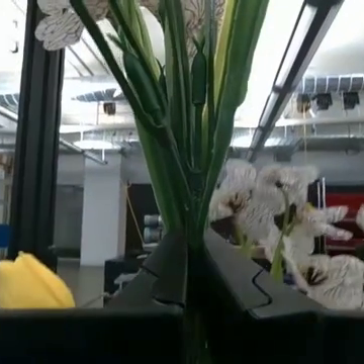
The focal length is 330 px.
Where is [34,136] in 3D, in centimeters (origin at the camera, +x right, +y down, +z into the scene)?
(-15.2, -4.6, 32.5)

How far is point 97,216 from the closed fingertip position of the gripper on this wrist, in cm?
461.7

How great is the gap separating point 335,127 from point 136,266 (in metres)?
3.280

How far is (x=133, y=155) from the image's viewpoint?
4.534 meters

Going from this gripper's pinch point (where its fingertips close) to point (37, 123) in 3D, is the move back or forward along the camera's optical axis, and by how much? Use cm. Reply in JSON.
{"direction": "forward", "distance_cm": 21.7}

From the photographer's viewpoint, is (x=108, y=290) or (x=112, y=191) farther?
(x=112, y=191)

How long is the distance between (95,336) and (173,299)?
2.8 cm

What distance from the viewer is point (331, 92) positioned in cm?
408.1

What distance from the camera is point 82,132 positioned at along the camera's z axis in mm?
4472

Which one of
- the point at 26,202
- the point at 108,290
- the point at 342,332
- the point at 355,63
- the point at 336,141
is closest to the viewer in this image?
the point at 342,332

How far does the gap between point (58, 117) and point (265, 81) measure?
9.222 ft

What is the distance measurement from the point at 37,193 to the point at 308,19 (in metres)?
2.023

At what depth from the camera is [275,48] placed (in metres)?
2.412

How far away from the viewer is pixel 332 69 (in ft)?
12.640

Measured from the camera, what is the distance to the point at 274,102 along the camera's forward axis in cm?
306.1

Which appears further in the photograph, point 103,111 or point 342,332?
point 103,111

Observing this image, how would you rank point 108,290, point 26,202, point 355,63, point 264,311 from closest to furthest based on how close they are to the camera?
point 264,311 < point 26,202 < point 108,290 < point 355,63

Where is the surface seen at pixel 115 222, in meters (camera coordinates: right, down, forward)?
(-0.927, 0.557, 4.489)

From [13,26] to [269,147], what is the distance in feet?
10.684

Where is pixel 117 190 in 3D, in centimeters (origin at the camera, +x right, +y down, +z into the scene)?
(-91.6, 12.0, 450.6)

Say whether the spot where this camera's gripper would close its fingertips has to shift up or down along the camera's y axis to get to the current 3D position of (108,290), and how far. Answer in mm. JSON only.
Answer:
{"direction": "down", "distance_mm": 744}

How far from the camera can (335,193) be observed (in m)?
3.771

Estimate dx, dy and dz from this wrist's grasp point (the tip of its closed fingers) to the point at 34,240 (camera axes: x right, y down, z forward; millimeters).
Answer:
(-149, 38, 203)

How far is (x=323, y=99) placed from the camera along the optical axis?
4.316m

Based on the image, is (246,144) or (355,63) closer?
(355,63)

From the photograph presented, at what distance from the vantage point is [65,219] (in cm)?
454.8

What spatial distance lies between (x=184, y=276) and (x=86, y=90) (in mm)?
4161
